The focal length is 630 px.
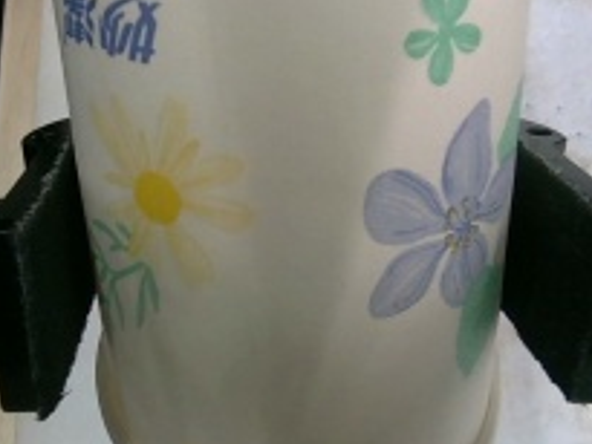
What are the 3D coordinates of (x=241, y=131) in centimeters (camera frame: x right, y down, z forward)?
(-0.6, -1.0, 6.8)

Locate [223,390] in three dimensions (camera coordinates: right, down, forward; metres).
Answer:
(-0.009, 0.022, 0.082)

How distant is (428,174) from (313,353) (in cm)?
2.6

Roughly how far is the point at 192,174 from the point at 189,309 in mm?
18

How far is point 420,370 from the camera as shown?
85mm

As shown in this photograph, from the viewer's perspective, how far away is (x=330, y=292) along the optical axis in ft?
0.25

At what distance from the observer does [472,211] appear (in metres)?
0.08

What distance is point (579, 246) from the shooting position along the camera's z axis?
8.8cm

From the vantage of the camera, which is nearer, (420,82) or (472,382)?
(420,82)

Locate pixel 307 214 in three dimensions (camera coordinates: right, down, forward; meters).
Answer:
(0.001, -0.001, 0.071)

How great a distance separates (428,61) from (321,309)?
0.03 m

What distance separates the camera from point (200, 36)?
0.06 m

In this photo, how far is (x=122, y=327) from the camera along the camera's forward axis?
0.283 feet

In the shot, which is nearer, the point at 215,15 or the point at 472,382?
the point at 215,15

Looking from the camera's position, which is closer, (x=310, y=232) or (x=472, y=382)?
(x=310, y=232)

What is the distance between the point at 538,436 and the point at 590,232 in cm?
12.7

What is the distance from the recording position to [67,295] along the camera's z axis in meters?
0.09

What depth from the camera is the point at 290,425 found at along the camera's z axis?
0.08 meters

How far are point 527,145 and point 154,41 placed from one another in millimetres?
62

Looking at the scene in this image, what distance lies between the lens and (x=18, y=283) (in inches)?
3.00

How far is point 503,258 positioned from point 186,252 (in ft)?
0.16
